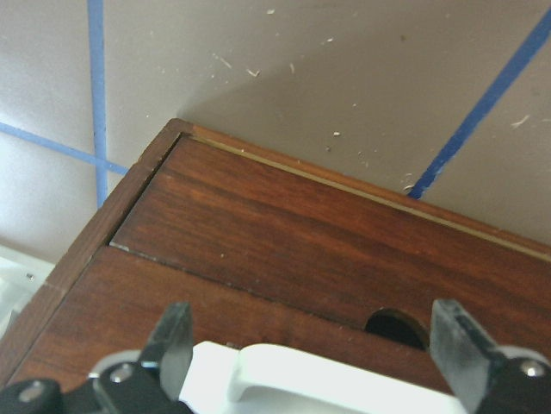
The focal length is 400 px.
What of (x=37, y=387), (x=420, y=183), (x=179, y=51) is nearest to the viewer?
(x=37, y=387)

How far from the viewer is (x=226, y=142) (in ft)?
0.915

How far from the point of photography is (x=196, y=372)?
16.7 centimetres

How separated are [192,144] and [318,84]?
9.2cm

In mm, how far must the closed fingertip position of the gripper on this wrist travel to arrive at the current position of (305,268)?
73

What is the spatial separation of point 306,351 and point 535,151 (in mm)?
184

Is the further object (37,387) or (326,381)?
(326,381)

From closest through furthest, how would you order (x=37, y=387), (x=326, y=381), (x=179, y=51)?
1. (x=37, y=387)
2. (x=326, y=381)
3. (x=179, y=51)

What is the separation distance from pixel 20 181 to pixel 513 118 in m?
0.406

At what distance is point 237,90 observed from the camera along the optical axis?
0.859 feet

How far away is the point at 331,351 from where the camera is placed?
197 millimetres

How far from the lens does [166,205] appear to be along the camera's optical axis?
0.232 meters

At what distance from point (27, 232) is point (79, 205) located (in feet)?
0.326

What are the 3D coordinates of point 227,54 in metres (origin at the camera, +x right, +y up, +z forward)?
(-0.033, 0.093, 0.246)

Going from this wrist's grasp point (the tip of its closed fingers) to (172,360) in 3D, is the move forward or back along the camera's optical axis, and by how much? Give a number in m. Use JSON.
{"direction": "back", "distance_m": 0.039}

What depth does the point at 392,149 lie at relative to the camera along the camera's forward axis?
10.52 inches

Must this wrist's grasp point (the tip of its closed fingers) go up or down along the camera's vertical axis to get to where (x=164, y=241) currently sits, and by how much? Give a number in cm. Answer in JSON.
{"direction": "up", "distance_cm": 1.9}

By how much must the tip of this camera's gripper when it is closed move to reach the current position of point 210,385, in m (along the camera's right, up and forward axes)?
(-0.041, -0.035, 0.006)

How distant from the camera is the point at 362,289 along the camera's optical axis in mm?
233

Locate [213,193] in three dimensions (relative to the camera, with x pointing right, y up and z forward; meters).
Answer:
(-0.043, 0.008, 0.248)

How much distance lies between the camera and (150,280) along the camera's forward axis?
199 mm

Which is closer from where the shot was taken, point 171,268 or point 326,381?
point 326,381

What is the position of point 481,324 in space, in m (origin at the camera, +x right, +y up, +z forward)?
(0.121, -0.072, 0.244)

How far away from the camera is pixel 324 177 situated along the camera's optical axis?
28.2 centimetres

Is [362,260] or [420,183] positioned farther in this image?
[420,183]

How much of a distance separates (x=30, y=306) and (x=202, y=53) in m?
0.168

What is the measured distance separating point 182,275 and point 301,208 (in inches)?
3.57
